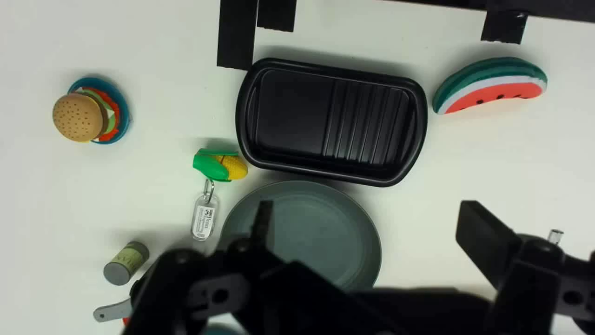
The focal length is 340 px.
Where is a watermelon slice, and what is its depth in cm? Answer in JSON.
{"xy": [509, 73], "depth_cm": 39.7}
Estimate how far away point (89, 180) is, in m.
0.56
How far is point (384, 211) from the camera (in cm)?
52.8
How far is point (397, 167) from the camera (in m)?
0.49
